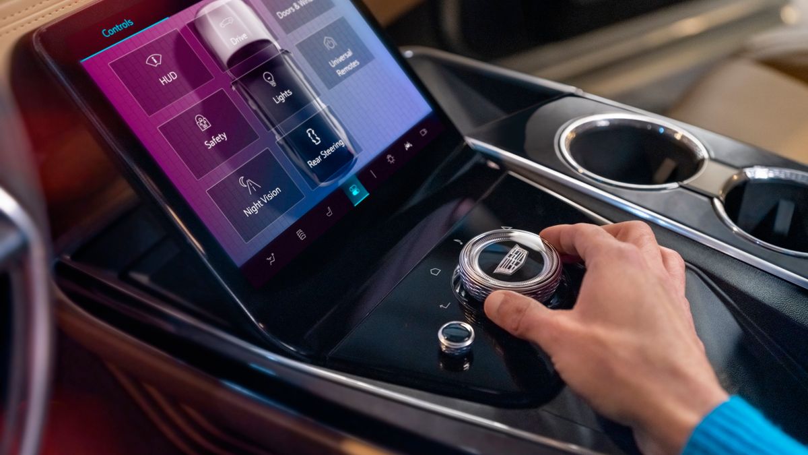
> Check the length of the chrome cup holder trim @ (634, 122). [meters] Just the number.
0.093
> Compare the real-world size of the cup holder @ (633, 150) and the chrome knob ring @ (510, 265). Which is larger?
cup holder
